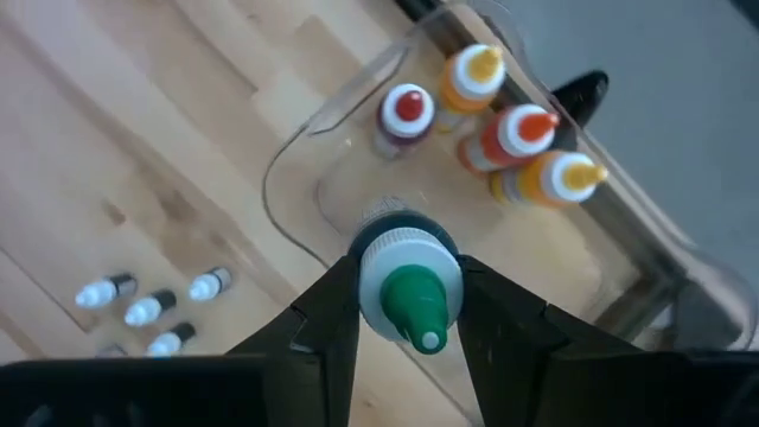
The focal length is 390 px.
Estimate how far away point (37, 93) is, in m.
0.299
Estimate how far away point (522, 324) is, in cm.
7.0
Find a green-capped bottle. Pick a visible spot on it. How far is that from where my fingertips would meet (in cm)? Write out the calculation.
Where the fingertips would meet: pixel (414, 278), depth ≈ 10.9 cm
Green-capped bottle: pixel (410, 282), depth ≈ 8.6 cm
Forward = object depth - fingertip depth = 8.6 - 10.9 = -2.3 cm
Right of the fingertips ≈ -0.3 cm
Down from the fingertips ≈ -0.3 cm
Distance = sqrt(forward^2 + right^2 + down^2) = sqrt((-2.3)^2 + (-0.3)^2 + (-0.3)^2) = 2.3 cm
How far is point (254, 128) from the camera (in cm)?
30.4
